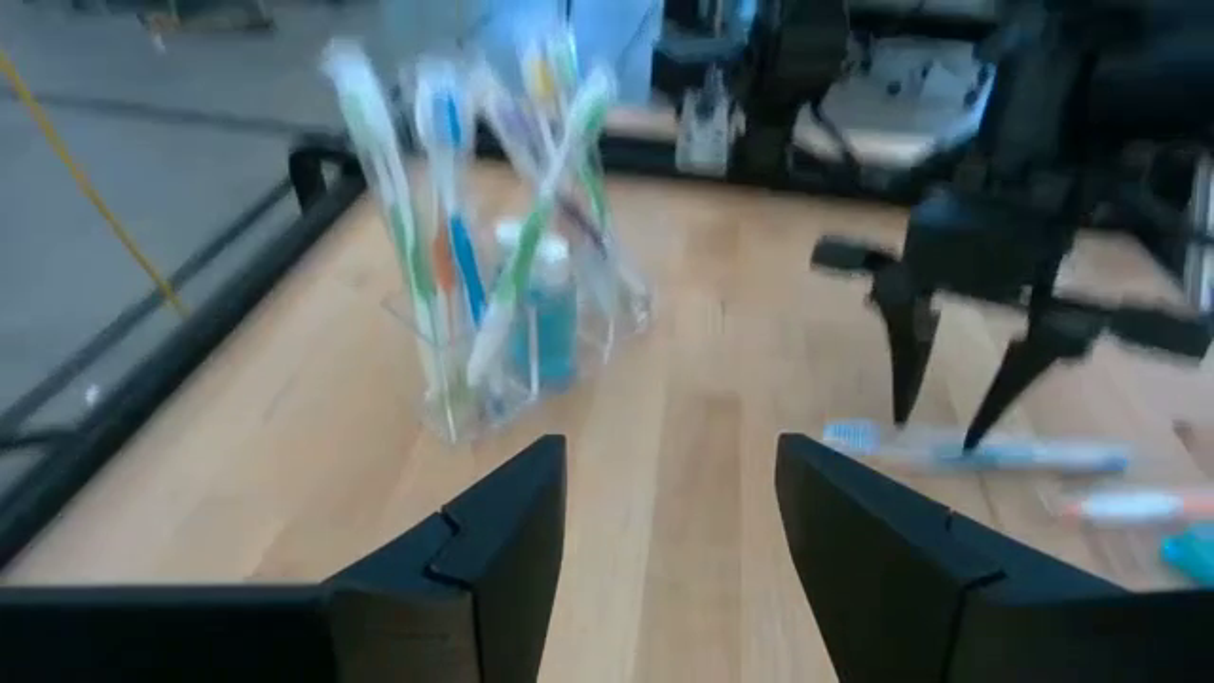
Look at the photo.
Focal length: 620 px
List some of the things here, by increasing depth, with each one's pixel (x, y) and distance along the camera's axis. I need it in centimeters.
- toothbrush: [363, 103]; 27.0 cm
- toothbrush: [442, 110]; 29.3 cm
- toothbrush: [588, 107]; 30.7 cm
- toothbrush: [1154, 505]; 34.4 cm
- toothbrush: [539, 84]; 34.8 cm
- teal plastic object: [554, 312]; 35.3 cm
- small blue bottle: [543, 336]; 35.9 cm

